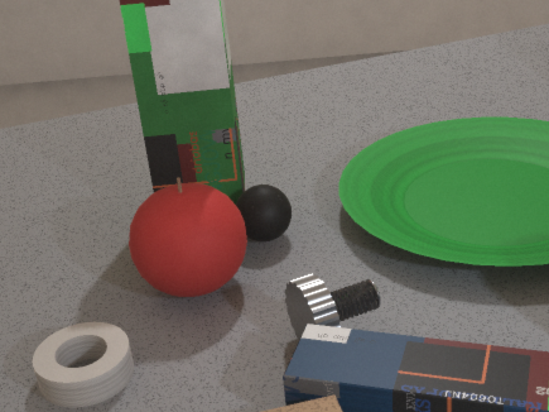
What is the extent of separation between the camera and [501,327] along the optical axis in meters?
0.553

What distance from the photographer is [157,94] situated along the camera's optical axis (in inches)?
25.04

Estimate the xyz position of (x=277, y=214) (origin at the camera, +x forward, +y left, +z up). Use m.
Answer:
(0.645, -0.002, -0.006)

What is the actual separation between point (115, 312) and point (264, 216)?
4.97 inches

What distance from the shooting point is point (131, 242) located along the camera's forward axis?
59.2 cm

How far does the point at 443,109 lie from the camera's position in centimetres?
85.2

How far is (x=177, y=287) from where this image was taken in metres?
0.584

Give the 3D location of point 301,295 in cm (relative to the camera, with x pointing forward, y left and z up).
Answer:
(52.9, -1.6, -5.3)

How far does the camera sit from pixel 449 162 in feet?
2.443

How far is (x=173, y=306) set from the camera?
0.606 metres

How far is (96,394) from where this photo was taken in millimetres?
522

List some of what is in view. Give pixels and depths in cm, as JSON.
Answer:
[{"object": "plate", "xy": [500, 191], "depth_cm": 69.5}, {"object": "box", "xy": [492, 399], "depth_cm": 44.4}, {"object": "bolt", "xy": [327, 305], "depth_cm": 52.1}]

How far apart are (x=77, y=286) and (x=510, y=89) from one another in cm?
47.9
